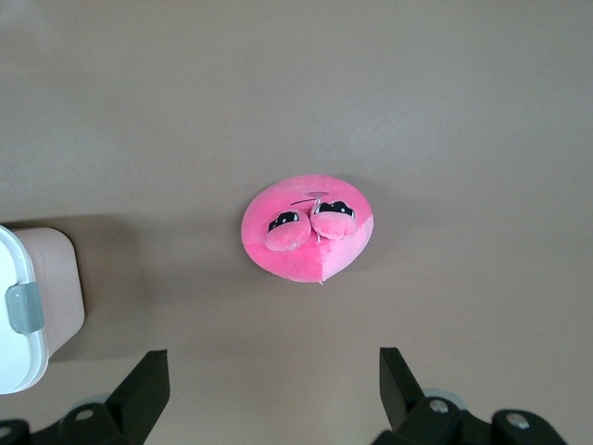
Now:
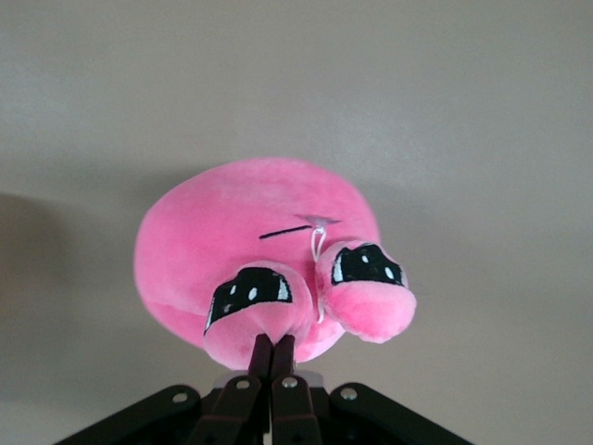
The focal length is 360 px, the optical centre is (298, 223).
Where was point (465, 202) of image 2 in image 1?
[405, 145]
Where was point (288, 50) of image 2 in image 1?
[254, 72]
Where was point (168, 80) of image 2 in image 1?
[180, 112]
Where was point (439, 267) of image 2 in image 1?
[398, 197]
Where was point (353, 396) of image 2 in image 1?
on the gripper
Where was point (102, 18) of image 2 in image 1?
[130, 83]
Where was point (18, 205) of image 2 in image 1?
[102, 220]
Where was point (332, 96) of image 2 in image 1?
[291, 95]
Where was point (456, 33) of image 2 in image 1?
[366, 30]
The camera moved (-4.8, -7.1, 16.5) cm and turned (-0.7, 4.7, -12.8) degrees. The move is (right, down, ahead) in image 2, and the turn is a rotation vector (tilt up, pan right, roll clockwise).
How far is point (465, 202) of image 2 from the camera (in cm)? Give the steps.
Same point in image 1: (405, 145)
Lens distortion: small
Corrected for the turn = (405, 145) rotated by (0.7, -4.7, 12.8) degrees = (389, 164)
Disparity in x = 389 - 465 = -76 px
Pixels from centre = 389 - 298 = 91 px
Depth = (focal length * move right - pixels from centre * move ahead) / disparity = (360 * (-4.8) - 91 * 16.5) / (-76) = (-1728 - 1501.5) / (-76) = -3229.5 / (-76) = 42.5 cm
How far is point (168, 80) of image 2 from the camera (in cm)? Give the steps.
Same point in image 1: (180, 112)
Lens distortion: small
Corrected for the turn = (180, 112) rotated by (0.7, -4.7, 12.8) degrees = (175, 76)
Disparity in x = 175 - 168 = 7 px, too small to triangulate
Depth ≈ 38.9 cm
